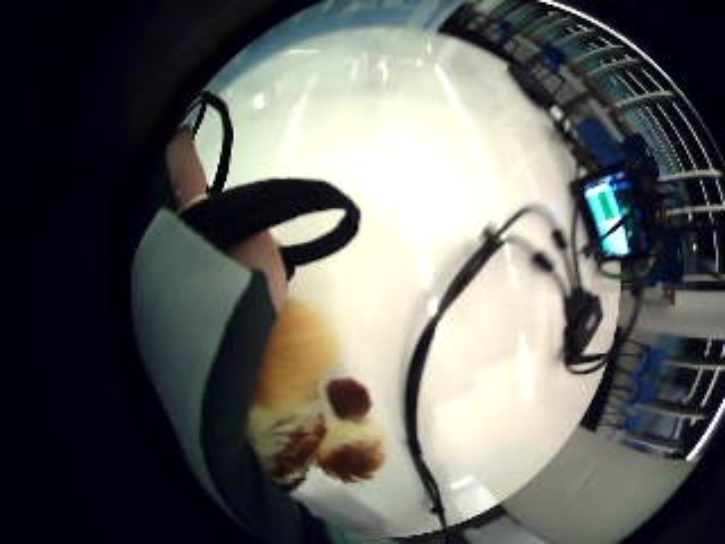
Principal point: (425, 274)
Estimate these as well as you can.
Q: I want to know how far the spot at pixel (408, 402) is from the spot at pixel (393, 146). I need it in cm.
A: Measured in 3D, the distance from the spot at pixel (408, 402) to the spot at pixel (393, 146) is 24.2 centimetres.
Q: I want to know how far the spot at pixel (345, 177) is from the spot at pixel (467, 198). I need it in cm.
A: Measured in 3D, the distance from the spot at pixel (345, 177) to the spot at pixel (467, 198) is 12.4 centimetres.
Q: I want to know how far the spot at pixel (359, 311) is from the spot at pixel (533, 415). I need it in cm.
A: Measured in 3D, the distance from the spot at pixel (359, 311) to the spot at pixel (533, 415) is 27.7 centimetres.
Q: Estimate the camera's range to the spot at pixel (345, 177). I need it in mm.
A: The camera sees the spot at pixel (345, 177) at a depth of 145 millimetres.
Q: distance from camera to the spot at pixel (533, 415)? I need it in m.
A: Measured from the camera, the spot at pixel (533, 415) is 0.185 metres away.
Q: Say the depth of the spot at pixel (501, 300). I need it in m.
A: From the lens, the spot at pixel (501, 300) is about 0.179 metres away.
